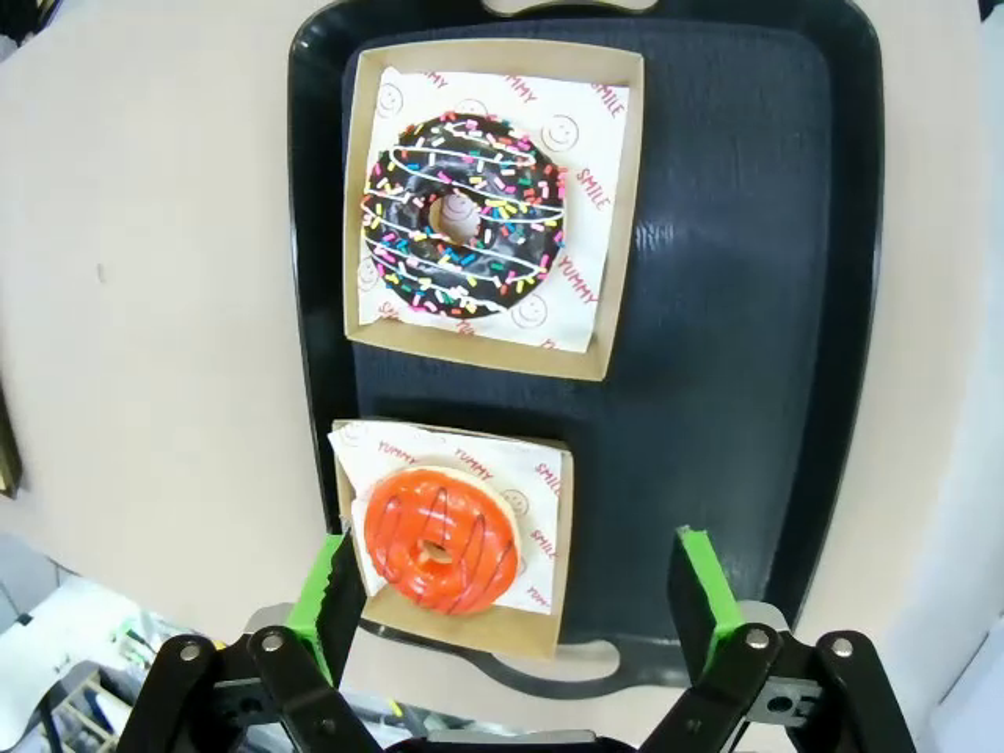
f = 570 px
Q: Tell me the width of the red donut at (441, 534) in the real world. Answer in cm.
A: 8.8
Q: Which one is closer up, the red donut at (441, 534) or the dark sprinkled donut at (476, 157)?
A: dark sprinkled donut
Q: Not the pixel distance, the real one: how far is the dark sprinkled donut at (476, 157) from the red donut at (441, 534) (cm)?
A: 19.0
